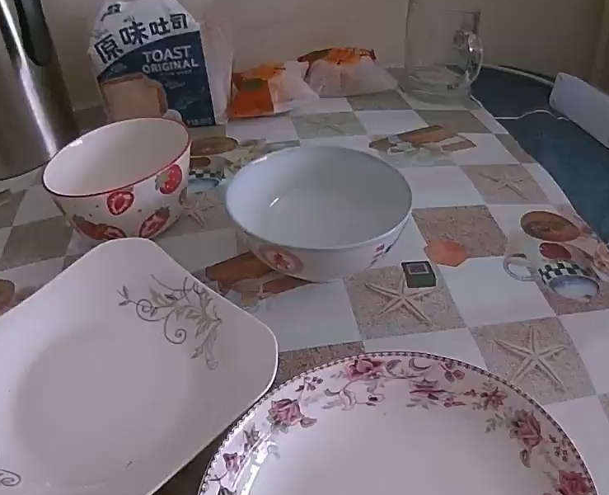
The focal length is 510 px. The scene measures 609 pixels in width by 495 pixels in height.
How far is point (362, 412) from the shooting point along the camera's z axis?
0.241 meters

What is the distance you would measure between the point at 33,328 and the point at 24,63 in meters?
0.309

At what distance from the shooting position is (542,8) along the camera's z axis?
600 mm

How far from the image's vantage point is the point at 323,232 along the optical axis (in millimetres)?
326

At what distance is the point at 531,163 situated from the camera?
17.81 inches

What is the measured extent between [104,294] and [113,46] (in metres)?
0.272

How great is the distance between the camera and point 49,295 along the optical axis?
0.973ft

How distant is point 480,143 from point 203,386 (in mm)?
367

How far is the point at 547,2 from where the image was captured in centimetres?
59.2

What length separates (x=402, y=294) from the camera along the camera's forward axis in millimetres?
319

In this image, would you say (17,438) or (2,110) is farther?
(2,110)

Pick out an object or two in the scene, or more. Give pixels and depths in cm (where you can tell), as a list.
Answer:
- strawberry bowl (116, 177)
- tabletop (568, 319): 29.9 cm
- pale bowl (319, 220): 33.3 cm
- square white plate (102, 389): 25.9 cm

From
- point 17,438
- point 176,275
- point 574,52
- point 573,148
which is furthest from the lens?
point 574,52

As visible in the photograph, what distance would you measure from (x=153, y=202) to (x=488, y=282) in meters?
0.232

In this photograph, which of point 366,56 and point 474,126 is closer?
point 474,126

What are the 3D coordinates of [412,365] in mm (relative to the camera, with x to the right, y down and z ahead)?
(54, 57, 244)

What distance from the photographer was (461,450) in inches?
8.90

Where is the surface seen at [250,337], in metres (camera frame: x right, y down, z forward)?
(-0.028, 0.046, 0.257)
